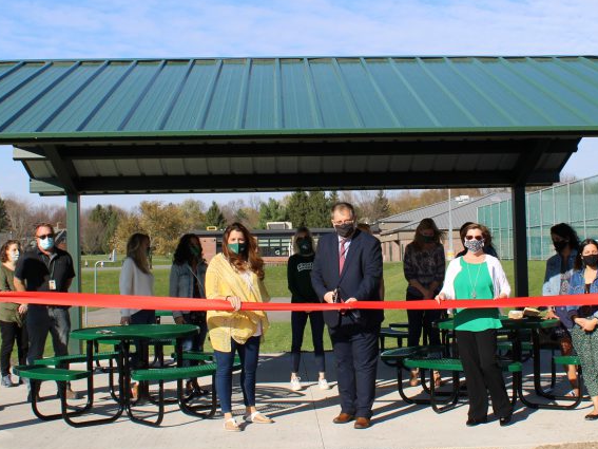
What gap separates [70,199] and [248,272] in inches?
220

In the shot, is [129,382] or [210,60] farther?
[210,60]

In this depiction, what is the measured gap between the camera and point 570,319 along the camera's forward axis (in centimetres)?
771

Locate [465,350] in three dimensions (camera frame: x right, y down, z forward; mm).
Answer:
(1453, 1094, 7342)

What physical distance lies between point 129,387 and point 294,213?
6404cm

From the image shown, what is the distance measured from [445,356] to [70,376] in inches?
146

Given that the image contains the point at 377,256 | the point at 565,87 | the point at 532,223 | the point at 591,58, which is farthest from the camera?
the point at 532,223

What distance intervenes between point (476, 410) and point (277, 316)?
1606 cm

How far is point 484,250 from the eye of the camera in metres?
8.30

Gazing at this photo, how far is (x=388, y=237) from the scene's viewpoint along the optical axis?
64.0 meters

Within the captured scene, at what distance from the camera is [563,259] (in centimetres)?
842

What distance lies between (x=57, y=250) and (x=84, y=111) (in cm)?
205

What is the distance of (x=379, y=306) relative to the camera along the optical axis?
7.14 meters

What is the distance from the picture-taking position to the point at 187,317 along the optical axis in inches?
369

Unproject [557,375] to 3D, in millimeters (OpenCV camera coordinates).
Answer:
(3200, 1867, 10419)

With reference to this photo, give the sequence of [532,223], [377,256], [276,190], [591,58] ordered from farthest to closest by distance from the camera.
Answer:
[532,223] → [276,190] → [591,58] → [377,256]

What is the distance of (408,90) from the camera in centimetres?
871

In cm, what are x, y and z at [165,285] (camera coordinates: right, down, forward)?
(-650, 297, 4103)

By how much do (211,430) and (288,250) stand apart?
49.1 metres

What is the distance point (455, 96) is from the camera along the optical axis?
27.6ft

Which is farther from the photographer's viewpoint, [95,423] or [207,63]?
[207,63]

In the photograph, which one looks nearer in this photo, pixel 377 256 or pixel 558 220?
pixel 377 256

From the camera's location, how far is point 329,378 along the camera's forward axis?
1017cm
